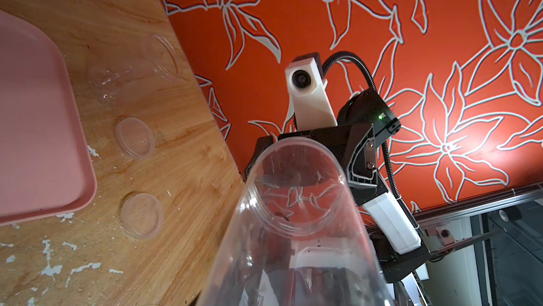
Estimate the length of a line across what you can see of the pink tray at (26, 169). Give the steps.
True span ≈ 22.2 cm
Opposite edges: (28, 23), (28, 219)
Apparent span = 219 − 23 = 196 px
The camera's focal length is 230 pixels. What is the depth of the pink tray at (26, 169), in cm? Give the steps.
Depth = focal length × true span ÷ apparent span = 230 × 22.2 ÷ 196 = 26.1 cm
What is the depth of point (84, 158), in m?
0.292
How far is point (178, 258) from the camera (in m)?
0.397
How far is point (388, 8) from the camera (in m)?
0.604
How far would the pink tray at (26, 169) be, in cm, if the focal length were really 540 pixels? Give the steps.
Depth = focal length × true span ÷ apparent span = 540 × 22.2 ÷ 196 = 61.2 cm
